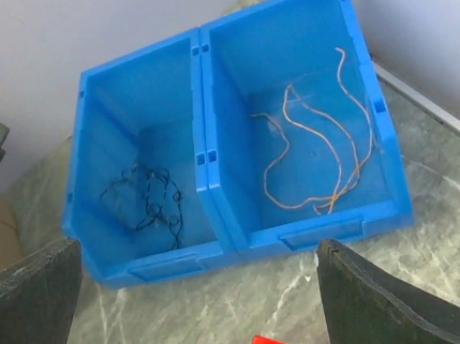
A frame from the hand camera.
Question: need to line the fingers up with the blue plastic bin near 267,46, which way, left or right?
Answer: Right

Question: Ignoring left-right and up-down, how far ahead of the fingers along the gripper's axis is the blue plastic bin near 267,46?
Answer: 14.2 inches

